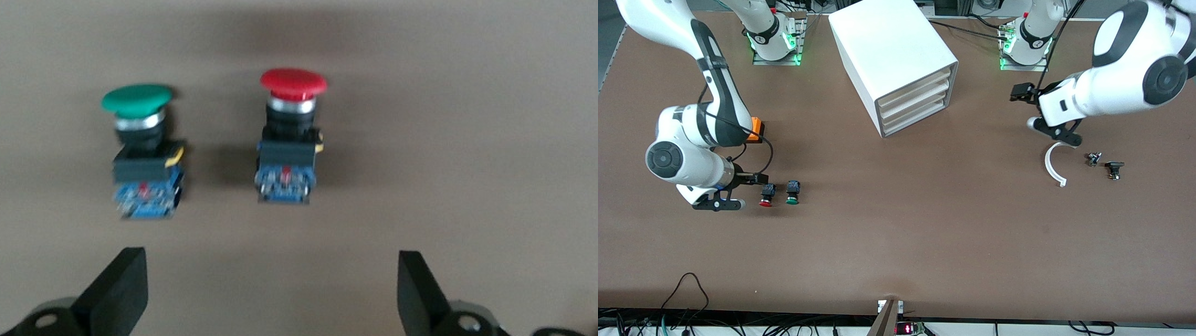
fingertip-to-red button located at (x=293, y=132) distance (cm): 9.9
